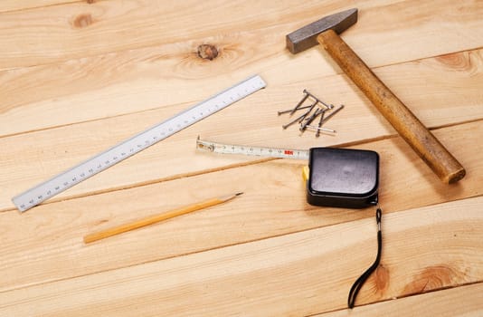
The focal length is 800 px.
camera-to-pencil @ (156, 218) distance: 84.0 cm.
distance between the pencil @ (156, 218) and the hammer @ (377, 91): 27.5 cm.
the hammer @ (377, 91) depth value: 86.9 cm.
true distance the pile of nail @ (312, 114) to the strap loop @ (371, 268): 19.1 cm.
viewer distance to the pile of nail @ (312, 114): 89.7 cm.
